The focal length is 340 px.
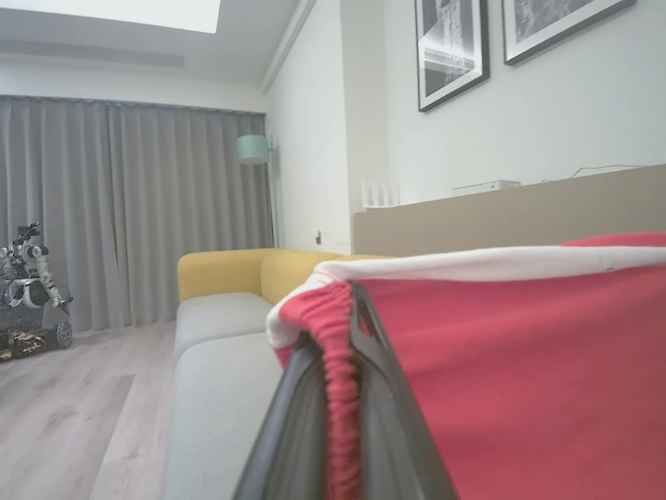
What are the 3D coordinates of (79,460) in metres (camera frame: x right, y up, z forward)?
(-0.933, -0.774, 1.183)

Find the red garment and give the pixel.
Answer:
(519, 389)

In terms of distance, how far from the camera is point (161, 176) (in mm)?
3372

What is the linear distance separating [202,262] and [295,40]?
74.66 inches

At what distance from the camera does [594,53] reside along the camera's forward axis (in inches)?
38.86

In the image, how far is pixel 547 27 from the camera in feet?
3.489

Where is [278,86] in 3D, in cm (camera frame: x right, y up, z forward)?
(-50.7, 152.5, 322.3)

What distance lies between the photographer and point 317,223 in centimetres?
243.9

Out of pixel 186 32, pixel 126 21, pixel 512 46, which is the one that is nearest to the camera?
pixel 512 46

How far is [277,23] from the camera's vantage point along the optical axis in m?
2.739

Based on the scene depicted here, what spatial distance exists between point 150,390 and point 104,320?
5.956 feet

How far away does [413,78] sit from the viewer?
1.819 metres

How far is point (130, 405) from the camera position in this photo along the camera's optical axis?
1.610 meters

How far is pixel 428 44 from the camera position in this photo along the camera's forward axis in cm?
164.0

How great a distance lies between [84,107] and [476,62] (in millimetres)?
3407

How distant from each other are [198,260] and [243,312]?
3.236 ft

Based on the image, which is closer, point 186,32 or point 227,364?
point 227,364

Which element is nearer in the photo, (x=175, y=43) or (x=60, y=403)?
(x=60, y=403)
